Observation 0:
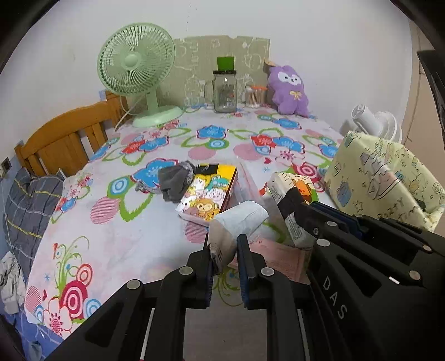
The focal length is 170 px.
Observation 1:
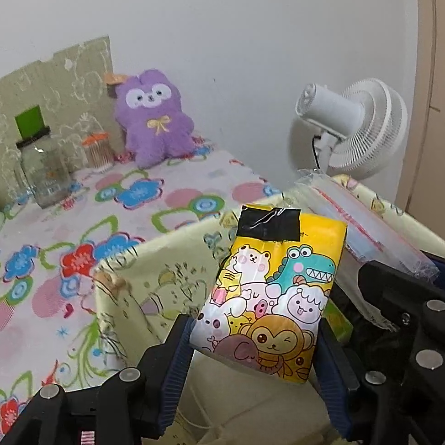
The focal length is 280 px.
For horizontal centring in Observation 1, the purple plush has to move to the right.
